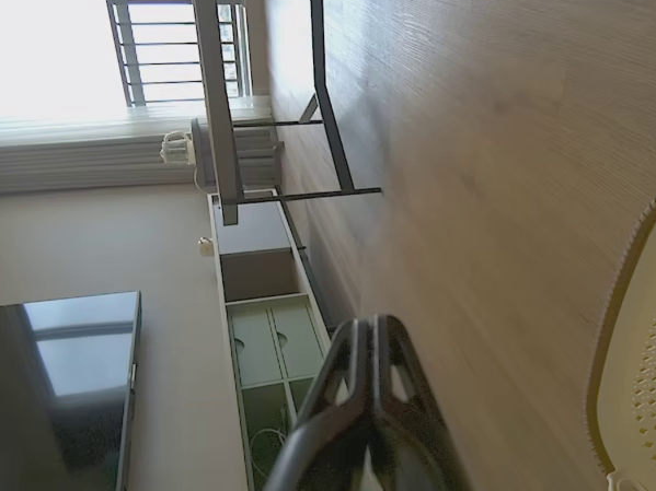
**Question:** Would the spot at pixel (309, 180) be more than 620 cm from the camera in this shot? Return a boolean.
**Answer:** false

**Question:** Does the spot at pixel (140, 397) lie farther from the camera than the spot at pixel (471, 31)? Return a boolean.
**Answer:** true

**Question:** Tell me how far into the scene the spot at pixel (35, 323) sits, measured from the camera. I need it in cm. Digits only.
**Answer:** 231

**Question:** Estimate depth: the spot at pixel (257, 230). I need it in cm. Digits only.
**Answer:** 245

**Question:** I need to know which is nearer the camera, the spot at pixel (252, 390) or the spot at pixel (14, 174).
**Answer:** spot at pixel (252, 390)

